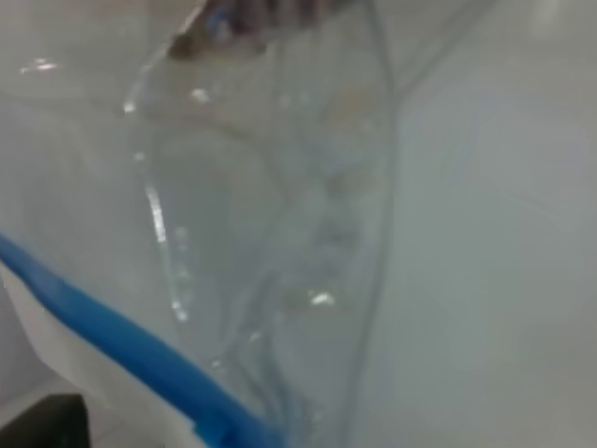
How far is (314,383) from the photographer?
1.072ft

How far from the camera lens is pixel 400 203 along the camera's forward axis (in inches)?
9.43

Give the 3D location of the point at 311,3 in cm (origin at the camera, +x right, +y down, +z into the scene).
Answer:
(0.4, -6.7, 23.6)

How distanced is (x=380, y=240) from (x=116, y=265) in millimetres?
230

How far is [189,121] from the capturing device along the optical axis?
316 mm

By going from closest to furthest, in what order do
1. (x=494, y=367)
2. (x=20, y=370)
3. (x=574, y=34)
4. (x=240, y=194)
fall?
(x=574, y=34)
(x=494, y=367)
(x=240, y=194)
(x=20, y=370)

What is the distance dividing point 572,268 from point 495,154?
0.036 m

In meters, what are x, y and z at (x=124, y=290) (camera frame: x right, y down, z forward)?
(-0.102, 0.039, 0.450)

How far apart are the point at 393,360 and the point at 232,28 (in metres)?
0.131

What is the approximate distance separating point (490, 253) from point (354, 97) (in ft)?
0.211

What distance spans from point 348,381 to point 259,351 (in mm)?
62

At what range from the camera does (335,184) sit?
26.2cm

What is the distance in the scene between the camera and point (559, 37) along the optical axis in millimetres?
180

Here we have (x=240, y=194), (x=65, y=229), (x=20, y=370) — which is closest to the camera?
(x=240, y=194)

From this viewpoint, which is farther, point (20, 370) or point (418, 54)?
point (20, 370)

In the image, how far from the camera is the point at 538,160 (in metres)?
0.195

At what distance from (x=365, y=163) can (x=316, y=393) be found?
12.6cm

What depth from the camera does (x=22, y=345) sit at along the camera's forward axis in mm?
942

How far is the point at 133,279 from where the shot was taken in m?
0.433

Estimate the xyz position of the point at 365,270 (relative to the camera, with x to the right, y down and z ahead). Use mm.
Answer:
(24, 17, 267)

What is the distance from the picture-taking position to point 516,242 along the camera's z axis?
0.688ft

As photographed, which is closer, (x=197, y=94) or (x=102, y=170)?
(x=197, y=94)
